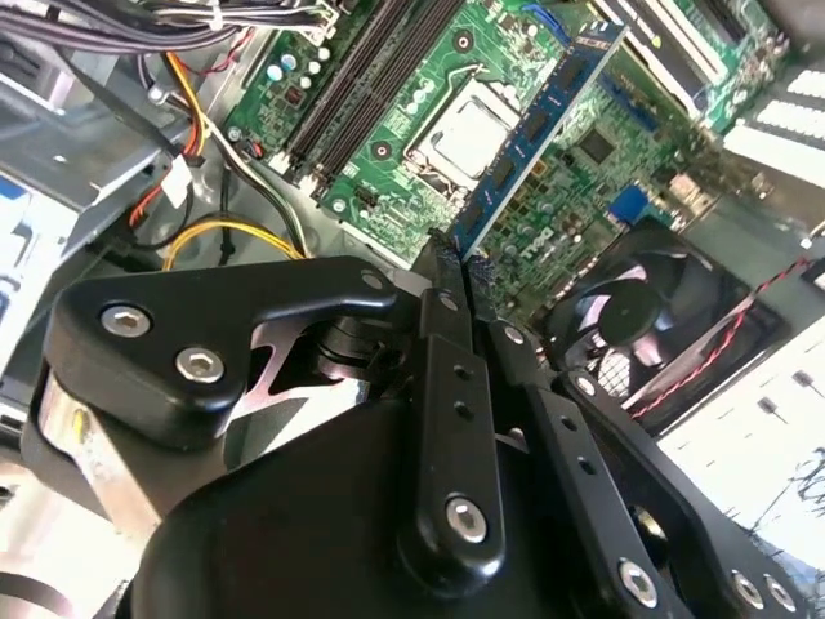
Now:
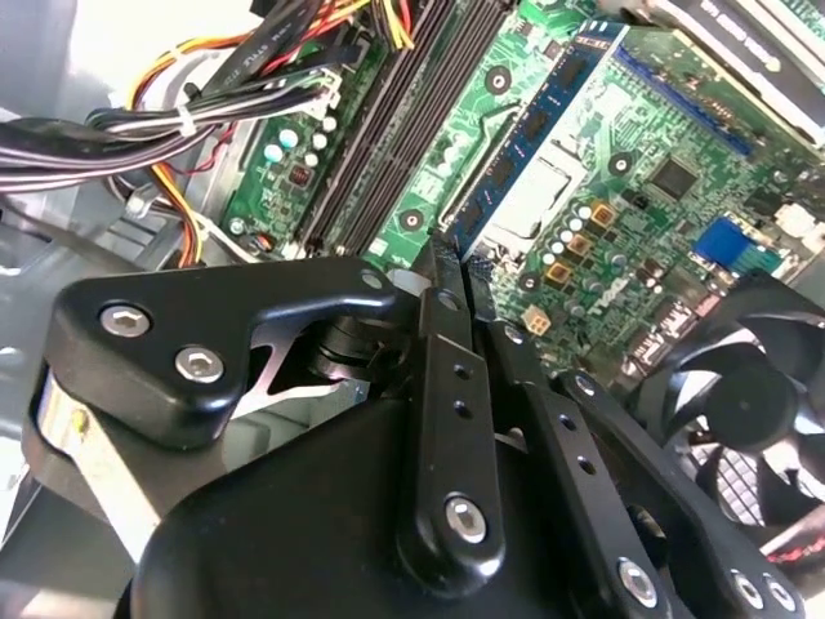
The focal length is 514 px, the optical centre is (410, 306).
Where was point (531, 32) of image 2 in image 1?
[492, 6]
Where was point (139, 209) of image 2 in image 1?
[159, 97]
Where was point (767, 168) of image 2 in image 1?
[669, 147]
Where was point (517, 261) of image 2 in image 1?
[465, 198]
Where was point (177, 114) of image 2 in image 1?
[210, 8]
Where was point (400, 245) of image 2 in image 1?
[369, 172]
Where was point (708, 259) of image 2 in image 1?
[620, 220]
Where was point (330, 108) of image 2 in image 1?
[326, 39]
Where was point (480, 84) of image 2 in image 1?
[448, 42]
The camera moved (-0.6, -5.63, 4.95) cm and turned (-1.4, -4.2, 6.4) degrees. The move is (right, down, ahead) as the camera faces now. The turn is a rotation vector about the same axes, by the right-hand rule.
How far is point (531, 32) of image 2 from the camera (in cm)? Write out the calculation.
Same point in image 1: (492, 6)
Lens distortion: small
Corrected for the turn = (492, 6) rotated by (1.4, 4.2, -6.4) degrees = (497, -25)
Parallax in y = -25 - 32 = -57 px
Pixels from centre = -25 - 306 = -331 px
Depth = (focal length * move down - pixels from centre * move ahead) / parallax = (514 * (-5.63) - (-331) * 4.95) / (-57) = (-2893.82 - (-1638.45)) / (-57) = -1255.37 / (-57) = 22.0 cm
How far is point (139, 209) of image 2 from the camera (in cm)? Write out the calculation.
Same point in image 1: (159, 97)
Lens distortion: small
Corrected for the turn = (159, 97) rotated by (1.4, 4.2, -6.4) degrees = (180, 116)
Parallax in y = 116 - 209 = -93 px
Pixels from centre = 116 - 306 = -190 px
Depth = (focal length * move down - pixels from centre * move ahead) / parallax = (514 * (-5.63) - (-190) * 4.95) / (-93) = (-2893.82 - (-940.5)) / (-93) = -1953.32 / (-93) = 21.0 cm
